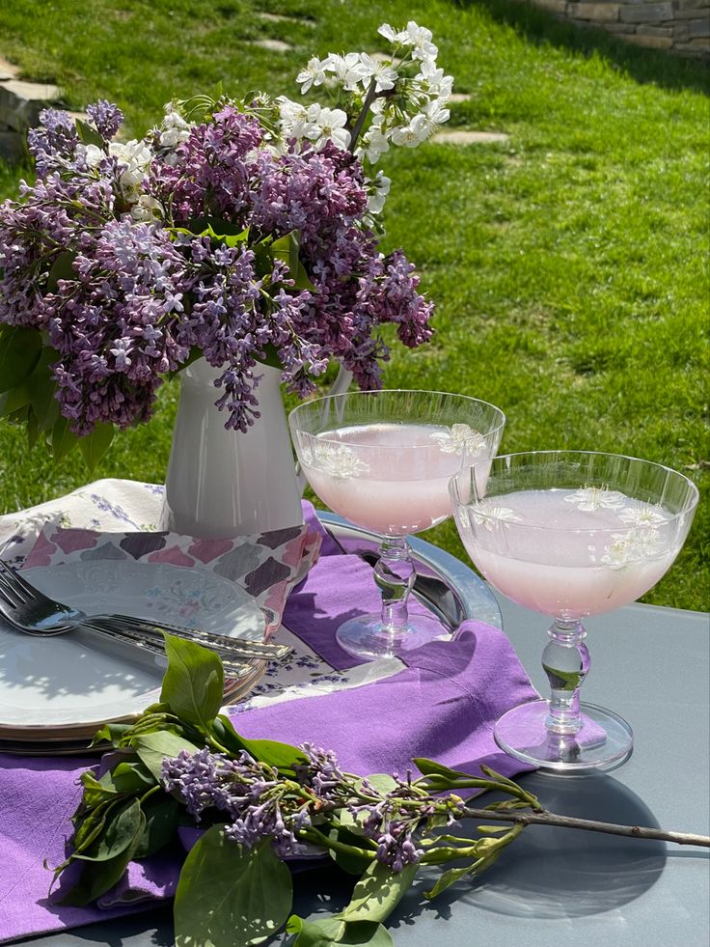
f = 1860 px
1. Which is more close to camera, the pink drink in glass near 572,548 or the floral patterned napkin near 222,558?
pink drink in glass
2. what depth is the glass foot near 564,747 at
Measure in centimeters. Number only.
82.7
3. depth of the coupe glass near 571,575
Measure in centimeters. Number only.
79.3
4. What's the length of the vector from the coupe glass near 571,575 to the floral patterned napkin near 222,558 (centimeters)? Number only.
22.5
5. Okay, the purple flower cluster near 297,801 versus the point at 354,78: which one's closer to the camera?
purple flower cluster near 297,801
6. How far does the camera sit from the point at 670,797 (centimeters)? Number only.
81.4
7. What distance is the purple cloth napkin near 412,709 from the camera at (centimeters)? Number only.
82.9
